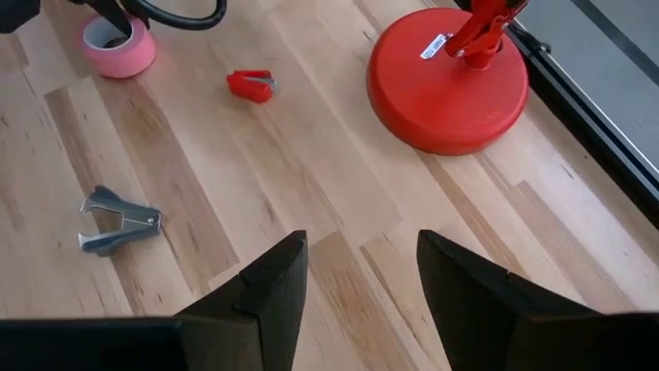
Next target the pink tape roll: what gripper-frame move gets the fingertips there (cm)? left by 20.4 centimeters; up by 5.6 centimeters; forward by 22.3 centimeters
